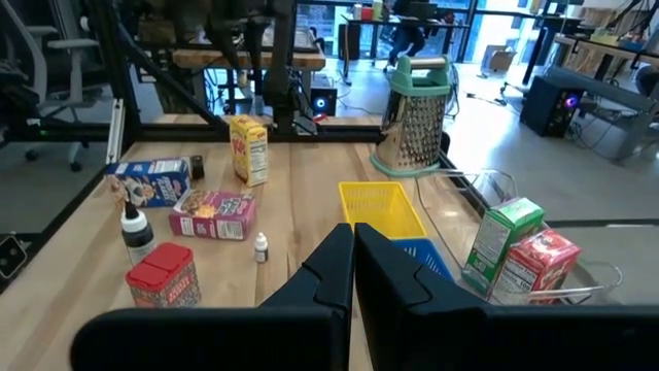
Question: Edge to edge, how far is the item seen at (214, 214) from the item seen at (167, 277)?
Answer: 11.0 cm

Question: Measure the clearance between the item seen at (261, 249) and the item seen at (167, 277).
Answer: 9.1 cm

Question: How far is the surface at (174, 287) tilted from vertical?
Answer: 1 deg

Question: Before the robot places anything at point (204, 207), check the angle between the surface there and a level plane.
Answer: 2 deg

